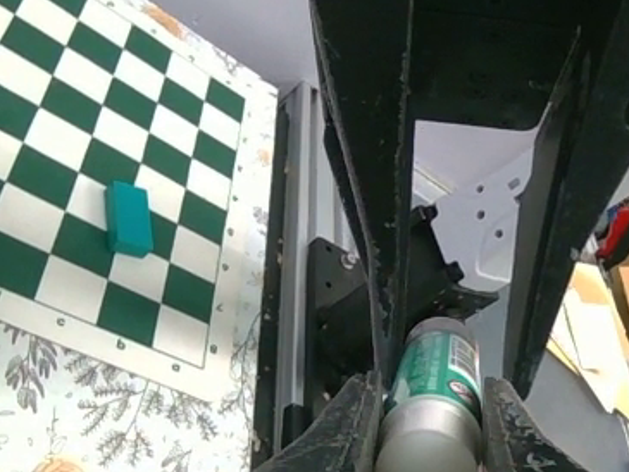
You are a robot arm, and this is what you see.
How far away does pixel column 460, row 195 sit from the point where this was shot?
48.5 cm.
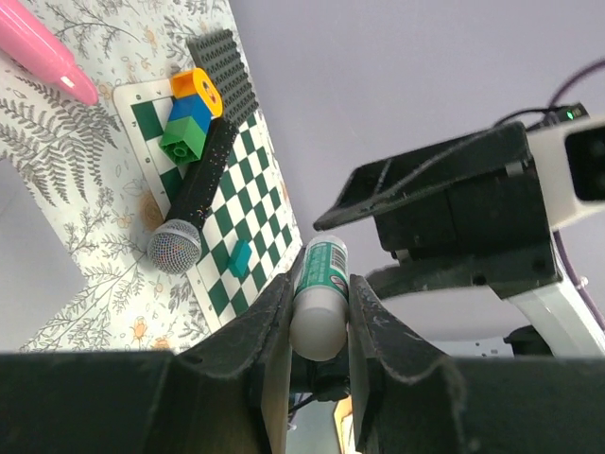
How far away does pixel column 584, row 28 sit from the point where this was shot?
58.5 cm.
